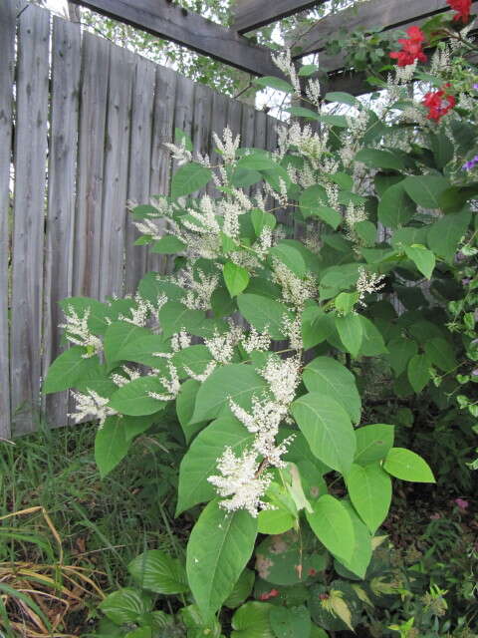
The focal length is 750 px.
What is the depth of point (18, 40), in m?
2.889
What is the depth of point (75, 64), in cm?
308.1
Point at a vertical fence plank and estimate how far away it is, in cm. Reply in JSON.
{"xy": [61, 194], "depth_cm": 308.5}
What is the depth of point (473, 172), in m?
1.946
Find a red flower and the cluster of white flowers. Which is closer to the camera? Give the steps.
Red flower: at (410, 48), depth ≈ 225.5 cm
Cluster of white flowers: at (266, 429), depth ≈ 143.0 cm
Compare the depths: 143.0 < 225.5
Closer: cluster of white flowers
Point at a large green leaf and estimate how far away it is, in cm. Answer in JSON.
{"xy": [218, 554], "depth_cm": 130.4}
